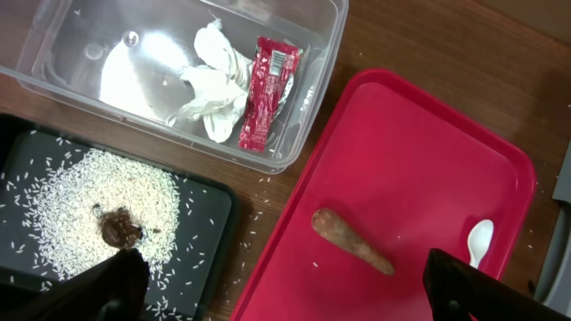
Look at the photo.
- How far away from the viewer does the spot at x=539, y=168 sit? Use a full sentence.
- The camera depth at the spot at x=539, y=168 is 41.2 cm.
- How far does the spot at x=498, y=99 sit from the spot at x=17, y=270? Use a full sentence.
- distance from the spot at x=17, y=270 to the spot at x=498, y=99 is roughly 63.5 cm
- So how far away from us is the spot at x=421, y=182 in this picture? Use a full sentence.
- Along the camera's viewing axis, the spot at x=421, y=182 is 38.1 cm out.
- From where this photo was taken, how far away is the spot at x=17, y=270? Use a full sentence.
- From where the picture was taken, the spot at x=17, y=270 is about 30.9 cm away.
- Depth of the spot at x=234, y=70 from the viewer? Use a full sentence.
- The z-distance from the camera to the spot at x=234, y=70 is 33.1 cm.
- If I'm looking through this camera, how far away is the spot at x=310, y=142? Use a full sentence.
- The spot at x=310, y=142 sits 36.4 cm from the camera.
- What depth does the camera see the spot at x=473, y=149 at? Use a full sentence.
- The spot at x=473, y=149 sits 39.6 cm from the camera.
